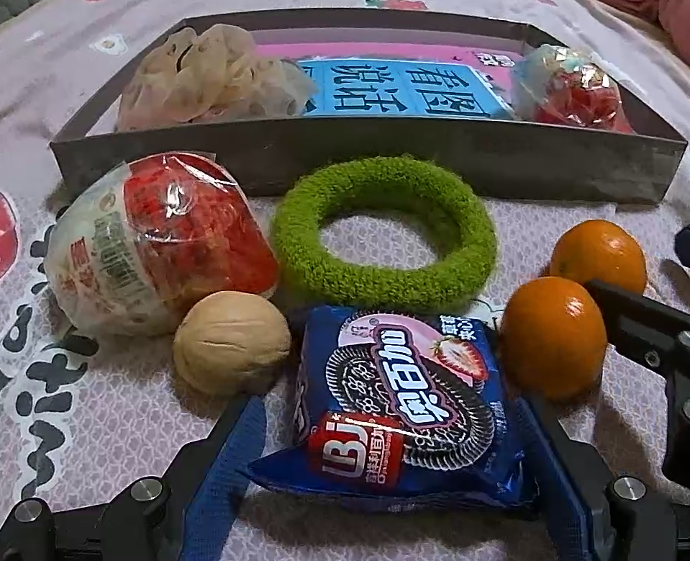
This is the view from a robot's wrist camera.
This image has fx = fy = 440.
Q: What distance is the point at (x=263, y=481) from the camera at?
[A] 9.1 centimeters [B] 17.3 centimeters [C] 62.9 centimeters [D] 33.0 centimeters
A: A
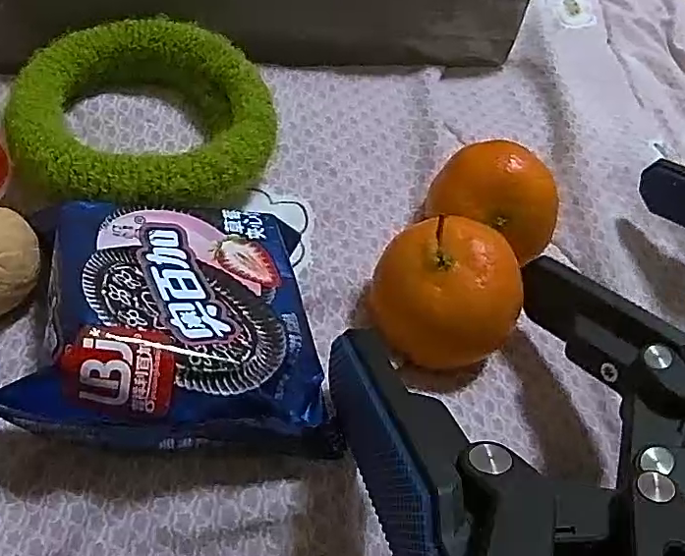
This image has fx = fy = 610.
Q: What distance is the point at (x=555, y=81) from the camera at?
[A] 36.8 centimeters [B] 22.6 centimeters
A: B
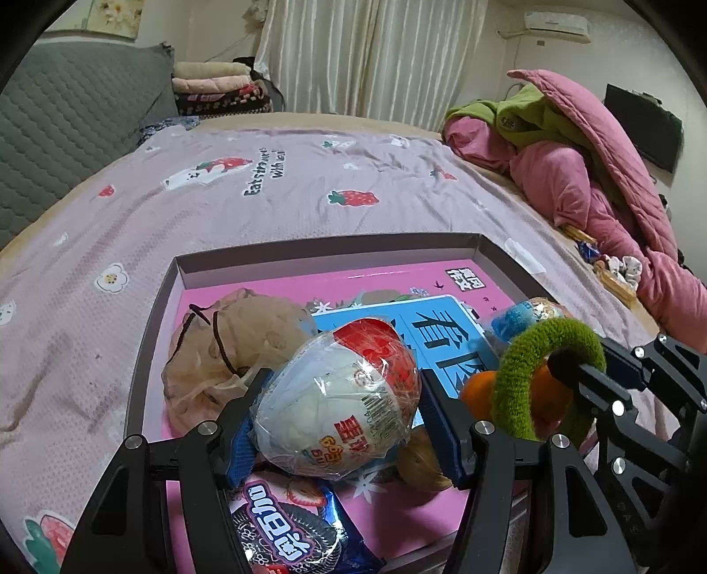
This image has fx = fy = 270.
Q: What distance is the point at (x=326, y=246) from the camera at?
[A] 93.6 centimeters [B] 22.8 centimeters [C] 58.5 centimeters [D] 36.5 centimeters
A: B
